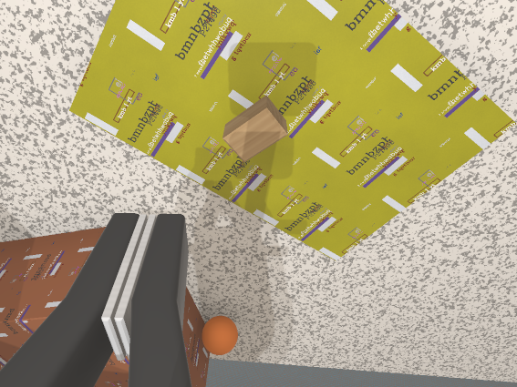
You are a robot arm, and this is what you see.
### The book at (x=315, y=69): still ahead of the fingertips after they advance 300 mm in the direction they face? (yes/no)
No.

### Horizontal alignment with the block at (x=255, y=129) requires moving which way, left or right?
right

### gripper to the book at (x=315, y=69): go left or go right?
right

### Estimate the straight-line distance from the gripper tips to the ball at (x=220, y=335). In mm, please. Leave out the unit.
301

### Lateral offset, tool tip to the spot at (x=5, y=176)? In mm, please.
left: 175

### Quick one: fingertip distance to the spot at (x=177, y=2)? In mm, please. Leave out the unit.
148

